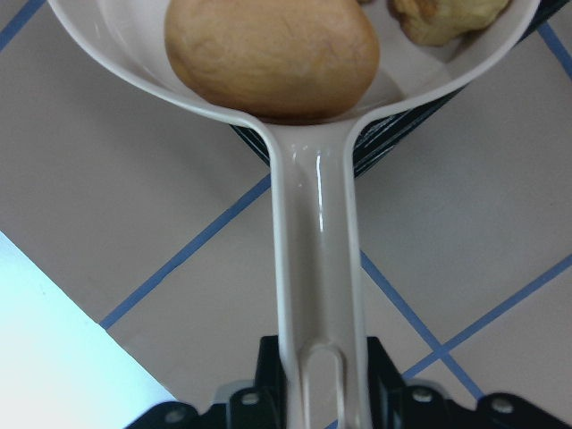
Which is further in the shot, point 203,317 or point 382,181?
point 203,317

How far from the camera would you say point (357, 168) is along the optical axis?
0.903ft

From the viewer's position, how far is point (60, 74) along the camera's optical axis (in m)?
0.346

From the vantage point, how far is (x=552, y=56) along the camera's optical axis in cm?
33.6

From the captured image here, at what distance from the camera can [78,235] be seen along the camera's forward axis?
0.378 metres

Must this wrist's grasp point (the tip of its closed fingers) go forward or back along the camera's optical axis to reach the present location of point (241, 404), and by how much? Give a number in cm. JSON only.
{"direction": "back", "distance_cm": 5.0}

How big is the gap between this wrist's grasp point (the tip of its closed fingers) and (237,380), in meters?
0.272

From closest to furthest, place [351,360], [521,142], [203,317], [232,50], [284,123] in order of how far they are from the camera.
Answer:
[351,360], [232,50], [284,123], [521,142], [203,317]

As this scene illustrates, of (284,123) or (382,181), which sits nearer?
(284,123)

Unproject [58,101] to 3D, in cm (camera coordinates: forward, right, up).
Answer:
(35.1, -19.5, 9.7)

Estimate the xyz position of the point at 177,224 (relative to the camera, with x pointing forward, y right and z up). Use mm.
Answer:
(374, -100, -8)

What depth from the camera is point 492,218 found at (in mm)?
367

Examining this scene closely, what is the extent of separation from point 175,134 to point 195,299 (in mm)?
153

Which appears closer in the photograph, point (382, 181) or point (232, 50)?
point (232, 50)

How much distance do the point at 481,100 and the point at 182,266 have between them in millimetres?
298

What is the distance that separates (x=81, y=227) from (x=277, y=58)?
26.4cm

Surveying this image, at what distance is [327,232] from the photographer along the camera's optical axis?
0.155 meters

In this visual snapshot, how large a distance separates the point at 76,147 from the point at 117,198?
0.183ft

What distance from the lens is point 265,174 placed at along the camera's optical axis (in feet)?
1.192

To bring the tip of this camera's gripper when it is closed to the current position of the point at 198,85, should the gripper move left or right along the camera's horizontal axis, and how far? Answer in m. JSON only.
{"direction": "left", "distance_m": 0.059}

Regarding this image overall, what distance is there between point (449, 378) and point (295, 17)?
36.0 centimetres

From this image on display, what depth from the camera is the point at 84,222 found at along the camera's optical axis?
37.5 cm

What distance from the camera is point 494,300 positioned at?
1.264 ft

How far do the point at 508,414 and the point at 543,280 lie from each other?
1.088ft

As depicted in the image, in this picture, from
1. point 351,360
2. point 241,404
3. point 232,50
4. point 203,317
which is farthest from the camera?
point 203,317

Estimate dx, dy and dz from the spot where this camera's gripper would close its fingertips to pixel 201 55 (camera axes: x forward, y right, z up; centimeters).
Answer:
(5.1, -5.7, 13.9)

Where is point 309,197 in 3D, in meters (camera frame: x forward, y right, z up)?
(0.158, 0.008, 0.007)
